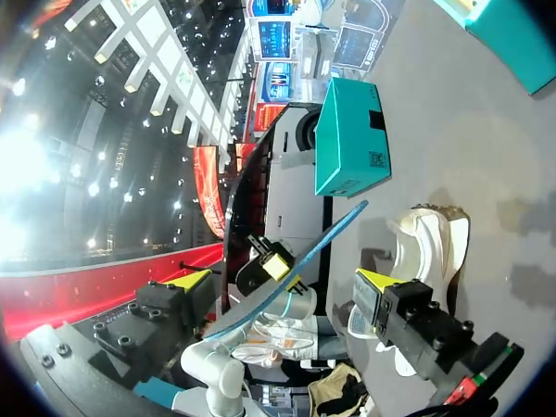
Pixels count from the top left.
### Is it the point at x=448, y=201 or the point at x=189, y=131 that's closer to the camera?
the point at x=448, y=201

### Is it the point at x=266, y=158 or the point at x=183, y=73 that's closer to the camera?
the point at x=266, y=158

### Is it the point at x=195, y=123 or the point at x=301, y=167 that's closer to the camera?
the point at x=301, y=167

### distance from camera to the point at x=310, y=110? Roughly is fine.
2.9 m

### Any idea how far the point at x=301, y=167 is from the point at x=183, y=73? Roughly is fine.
6.3 m

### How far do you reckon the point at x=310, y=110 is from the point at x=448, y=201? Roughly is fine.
3.1 m

